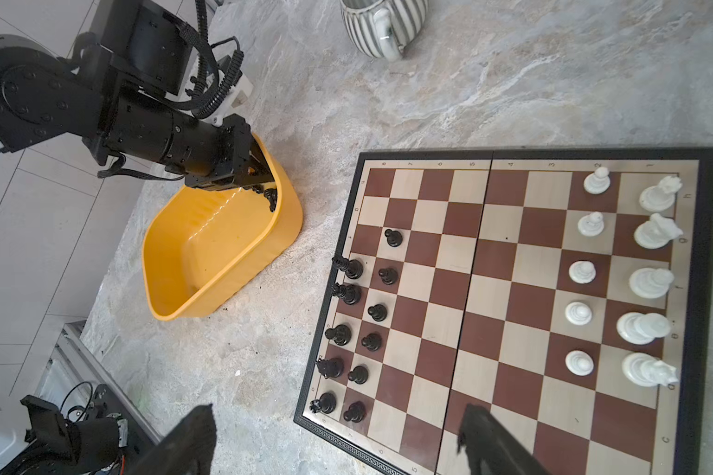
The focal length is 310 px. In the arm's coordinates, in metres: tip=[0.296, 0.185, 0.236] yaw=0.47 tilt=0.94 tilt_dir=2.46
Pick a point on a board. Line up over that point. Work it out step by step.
Board: pixel (477, 333)
Spot straight below the gripper: (452, 391)
Error right in the picture ≈ 0.026 m
Error up in the picture ≈ 0.043 m
Picture right, in the arm's axes = (cos(yaw), sin(yaw)) = (cos(0.47), sin(0.47)) = (0.892, 0.453)
Picture up, in the arm's axes = (-sin(yaw), cos(yaw)) = (-0.453, 0.892)
Move = error right × picture right + error up × picture up = 0.026 × (0.892, 0.453) + 0.043 × (-0.453, 0.892) = (0.004, 0.050) m
Target = tip + move = (0.296, 0.185) + (0.004, 0.050) = (0.300, 0.235) m
Length of the move = √(0.004² + 0.050²) = 0.050 m
Lined up before the move (within 0.02 m)? 0.050 ≥ 0.02, so no
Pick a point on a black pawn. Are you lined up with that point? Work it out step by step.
Black pawn: pixel (394, 236)
Spot straight below the gripper: (452, 391)
Error right in the picture ≈ -0.036 m
Error up in the picture ≈ 0.133 m
Picture right, in the arm's axes = (cos(yaw), sin(yaw)) = (cos(0.47), sin(0.47)) = (0.892, 0.453)
Picture up, in the arm's axes = (-sin(yaw), cos(yaw)) = (-0.453, 0.892)
Move = error right × picture right + error up × picture up = -0.036 × (0.892, 0.453) + 0.133 × (-0.453, 0.892) = (-0.092, 0.102) m
Target = tip + move = (0.296, 0.185) + (-0.092, 0.102) = (0.204, 0.287) m
Length of the move = √((-0.092)² + 0.102²) = 0.137 m
Lined up (within 0.02 m)? 0.137 ≥ 0.02, so no
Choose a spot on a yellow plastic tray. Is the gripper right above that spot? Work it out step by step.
Yellow plastic tray: pixel (214, 238)
Spot straight below the gripper: (452, 391)
Error right in the picture ≈ -0.327 m
Error up in the picture ≈ 0.200 m
Picture right, in the arm's axes = (cos(yaw), sin(yaw)) = (cos(0.47), sin(0.47)) = (0.892, 0.453)
Picture up, in the arm's axes = (-sin(yaw), cos(yaw)) = (-0.453, 0.892)
Move = error right × picture right + error up × picture up = -0.327 × (0.892, 0.453) + 0.200 × (-0.453, 0.892) = (-0.382, 0.030) m
Target = tip + move = (0.296, 0.185) + (-0.382, 0.030) = (-0.086, 0.215) m
Length of the move = √((-0.382)² + 0.030²) = 0.383 m
Lined up (within 0.02 m)? 0.383 ≥ 0.02, so no
